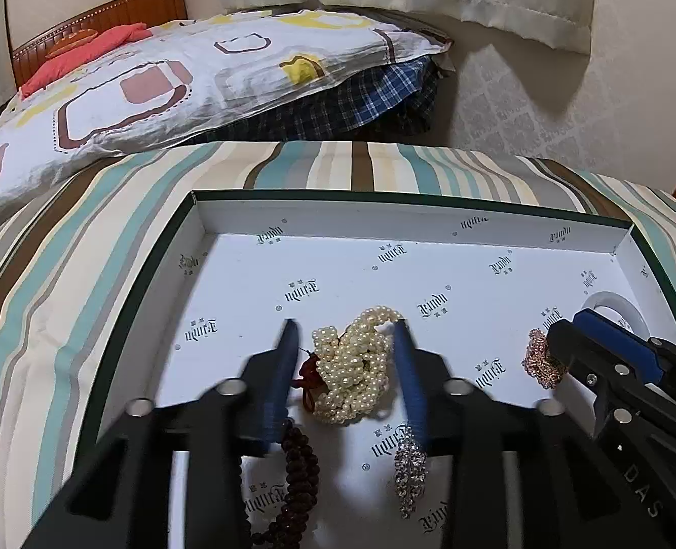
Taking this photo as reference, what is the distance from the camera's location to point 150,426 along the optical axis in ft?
0.194

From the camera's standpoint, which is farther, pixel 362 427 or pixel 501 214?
pixel 501 214

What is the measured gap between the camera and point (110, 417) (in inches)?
3.88

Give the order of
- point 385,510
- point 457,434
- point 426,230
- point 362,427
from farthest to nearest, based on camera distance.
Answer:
point 426,230
point 362,427
point 385,510
point 457,434

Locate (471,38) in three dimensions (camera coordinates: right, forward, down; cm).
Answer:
(34.6, 58.1, -60.6)

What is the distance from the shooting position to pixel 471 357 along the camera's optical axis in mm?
143

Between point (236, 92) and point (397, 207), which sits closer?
point (397, 207)

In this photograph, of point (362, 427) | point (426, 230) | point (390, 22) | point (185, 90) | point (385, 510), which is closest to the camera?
point (385, 510)

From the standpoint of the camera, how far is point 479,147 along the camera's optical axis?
79.4 cm

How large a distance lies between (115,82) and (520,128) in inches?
37.04

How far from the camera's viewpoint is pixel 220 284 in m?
0.172

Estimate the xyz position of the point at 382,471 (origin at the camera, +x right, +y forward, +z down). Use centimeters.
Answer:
(1.8, 11.1, 8.3)

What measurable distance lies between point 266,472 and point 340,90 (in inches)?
25.77

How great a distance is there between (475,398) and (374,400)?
0.176 feet

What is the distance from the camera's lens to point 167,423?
6.5 centimetres

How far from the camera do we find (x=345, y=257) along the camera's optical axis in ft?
0.605

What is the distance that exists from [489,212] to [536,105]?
68.6cm

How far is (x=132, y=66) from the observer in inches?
17.30

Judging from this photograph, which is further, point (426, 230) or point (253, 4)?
point (253, 4)

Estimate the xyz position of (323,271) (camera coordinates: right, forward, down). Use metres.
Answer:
(-0.008, 0.178, -0.002)

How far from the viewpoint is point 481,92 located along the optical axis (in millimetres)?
673

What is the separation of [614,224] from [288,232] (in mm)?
243

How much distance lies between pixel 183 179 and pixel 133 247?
0.265 ft
